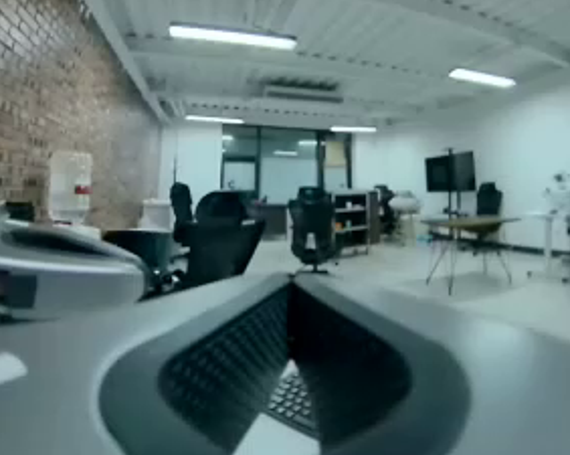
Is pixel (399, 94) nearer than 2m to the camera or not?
Nope
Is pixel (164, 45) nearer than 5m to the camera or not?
Yep
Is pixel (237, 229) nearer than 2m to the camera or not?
Yep
